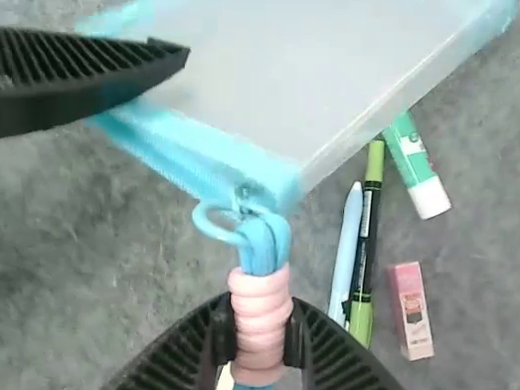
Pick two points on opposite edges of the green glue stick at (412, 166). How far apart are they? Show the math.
Physical span ≈ 1.8 cm
Endpoints: (399, 173), (427, 160)
Apparent span = √((427 − 399)² + (173 − 160)²) = 31 px
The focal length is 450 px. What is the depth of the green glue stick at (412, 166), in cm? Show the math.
Depth = focal length × physical span ÷ apparent span = 450 × 1.8 ÷ 31 = 26.1 cm
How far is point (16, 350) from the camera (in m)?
0.25
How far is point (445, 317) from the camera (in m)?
0.29
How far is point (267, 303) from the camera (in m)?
0.12
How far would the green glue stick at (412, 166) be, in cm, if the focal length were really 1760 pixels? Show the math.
Depth = focal length × physical span ÷ apparent span = 1760 × 1.8 ÷ 31 = 102.2 cm
